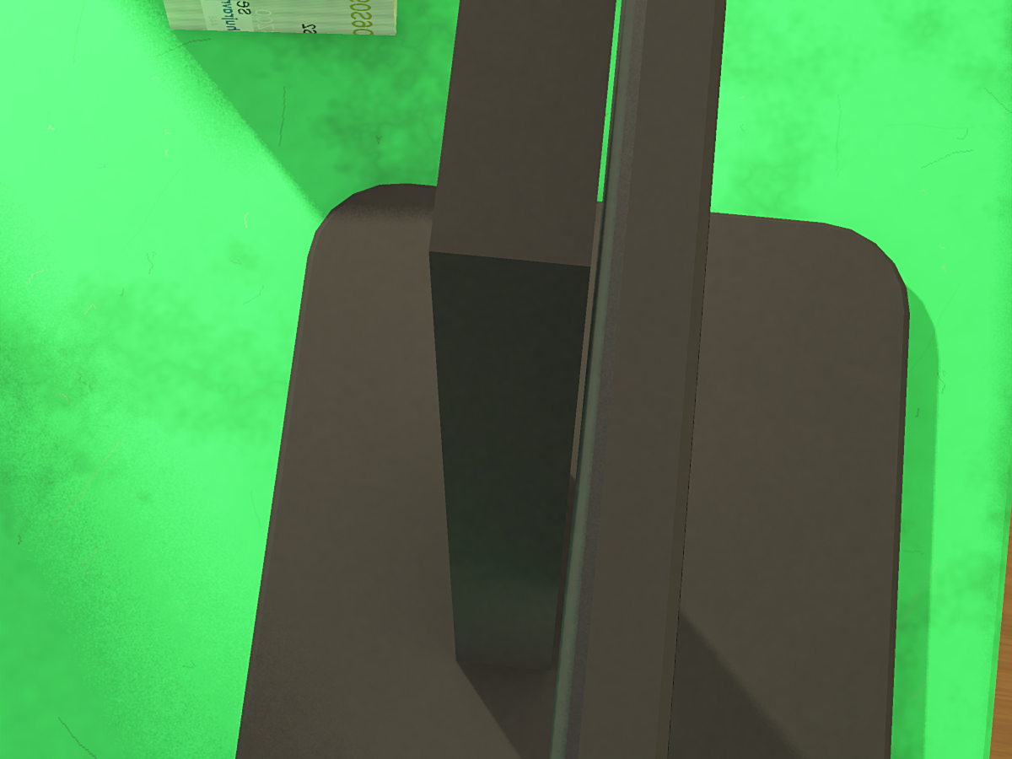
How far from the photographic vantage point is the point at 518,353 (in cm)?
39.1

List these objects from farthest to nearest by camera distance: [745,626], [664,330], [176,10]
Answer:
[176,10] → [745,626] → [664,330]

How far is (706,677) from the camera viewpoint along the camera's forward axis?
0.605 metres

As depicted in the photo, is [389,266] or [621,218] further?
[389,266]

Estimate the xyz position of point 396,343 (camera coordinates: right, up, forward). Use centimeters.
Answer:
(-3.0, 1.0, 63.8)

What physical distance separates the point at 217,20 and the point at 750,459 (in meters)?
0.204

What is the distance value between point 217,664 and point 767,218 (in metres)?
0.198

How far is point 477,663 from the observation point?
0.606 meters

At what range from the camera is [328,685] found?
604 millimetres

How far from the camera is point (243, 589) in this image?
0.623 metres

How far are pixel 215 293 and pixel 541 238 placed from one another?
1.023 ft

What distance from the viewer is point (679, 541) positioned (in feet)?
0.612

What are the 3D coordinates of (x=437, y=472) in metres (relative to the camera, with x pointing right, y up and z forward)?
(-0.019, -0.025, 0.625)

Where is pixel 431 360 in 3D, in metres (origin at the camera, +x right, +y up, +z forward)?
(-0.021, 0.005, 0.636)

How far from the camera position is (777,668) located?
0.606 meters

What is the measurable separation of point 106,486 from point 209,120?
0.376 ft

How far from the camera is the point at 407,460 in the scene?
626 millimetres

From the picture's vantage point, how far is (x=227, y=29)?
0.681 metres

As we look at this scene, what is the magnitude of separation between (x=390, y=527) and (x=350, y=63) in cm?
14.7

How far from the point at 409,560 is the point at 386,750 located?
51mm

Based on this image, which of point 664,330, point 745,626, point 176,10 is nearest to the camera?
point 664,330

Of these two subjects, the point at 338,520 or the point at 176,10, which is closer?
the point at 338,520
